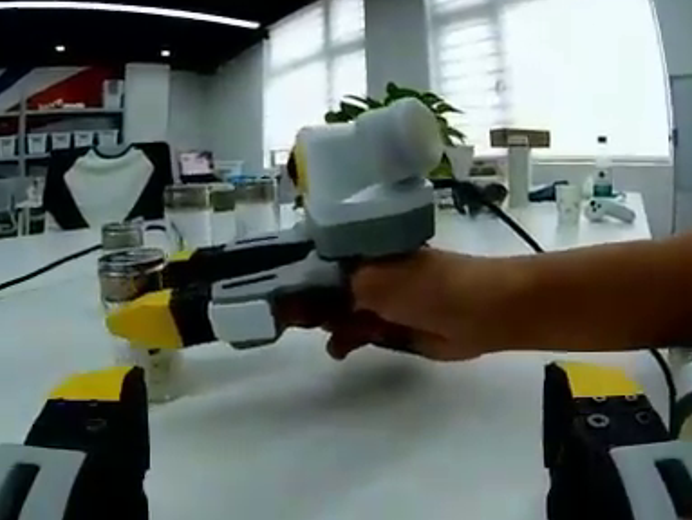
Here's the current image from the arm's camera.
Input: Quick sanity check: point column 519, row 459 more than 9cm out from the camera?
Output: Yes.
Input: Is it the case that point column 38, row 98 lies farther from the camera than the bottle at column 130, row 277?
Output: Yes.
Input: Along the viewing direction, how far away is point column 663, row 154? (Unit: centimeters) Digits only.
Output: 156.2
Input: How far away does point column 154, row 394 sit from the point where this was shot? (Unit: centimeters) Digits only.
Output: 20.0
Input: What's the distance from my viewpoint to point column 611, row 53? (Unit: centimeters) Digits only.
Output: 161.7
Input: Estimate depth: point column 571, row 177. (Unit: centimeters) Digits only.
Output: 200.5
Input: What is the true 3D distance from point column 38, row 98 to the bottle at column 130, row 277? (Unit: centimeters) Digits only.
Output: 537.8
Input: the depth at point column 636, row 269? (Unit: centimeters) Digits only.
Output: 16.2
